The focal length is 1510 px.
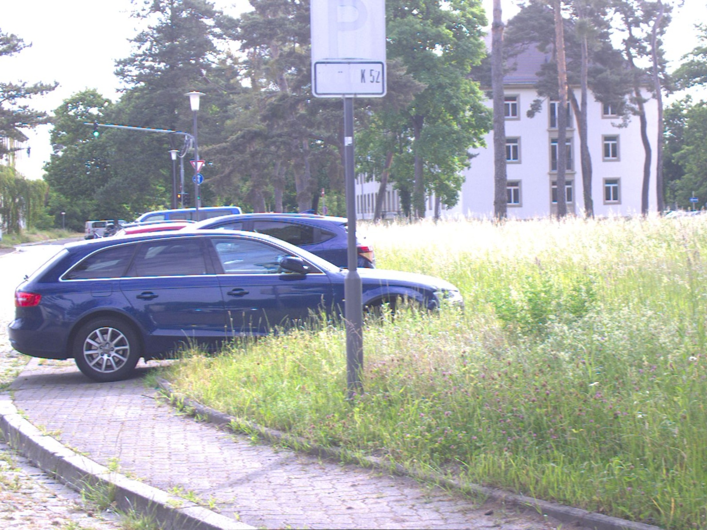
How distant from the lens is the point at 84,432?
10795 mm

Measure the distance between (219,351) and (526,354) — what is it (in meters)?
5.96

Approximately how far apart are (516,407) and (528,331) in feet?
5.83

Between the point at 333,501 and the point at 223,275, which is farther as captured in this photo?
the point at 223,275

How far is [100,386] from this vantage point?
564 inches

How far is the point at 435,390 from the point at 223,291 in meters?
5.64

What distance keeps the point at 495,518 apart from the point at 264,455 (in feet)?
7.79

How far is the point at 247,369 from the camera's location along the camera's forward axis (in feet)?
39.9

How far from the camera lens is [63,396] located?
13.3 meters

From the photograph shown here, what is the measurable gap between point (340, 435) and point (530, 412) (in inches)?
53.2

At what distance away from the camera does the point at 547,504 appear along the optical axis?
295 inches

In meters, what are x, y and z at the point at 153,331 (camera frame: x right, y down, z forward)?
(-1.97, 0.66, 14.89)

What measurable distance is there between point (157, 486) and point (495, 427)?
194 cm

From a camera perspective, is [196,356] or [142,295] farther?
[142,295]

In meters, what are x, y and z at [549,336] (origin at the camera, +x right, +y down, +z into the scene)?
(1.34, 0.48, 10.34)

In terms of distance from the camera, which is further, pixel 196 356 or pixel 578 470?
pixel 196 356

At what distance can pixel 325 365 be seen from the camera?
11.3 meters

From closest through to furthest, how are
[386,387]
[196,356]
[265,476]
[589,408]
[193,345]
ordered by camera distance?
[589,408], [265,476], [386,387], [196,356], [193,345]

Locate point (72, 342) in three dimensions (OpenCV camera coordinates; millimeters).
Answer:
(-2741, 752, 14752)

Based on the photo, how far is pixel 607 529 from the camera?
274 inches

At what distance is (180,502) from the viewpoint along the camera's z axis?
798cm

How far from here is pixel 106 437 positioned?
1050cm

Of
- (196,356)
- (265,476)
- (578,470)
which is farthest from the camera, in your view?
(196,356)
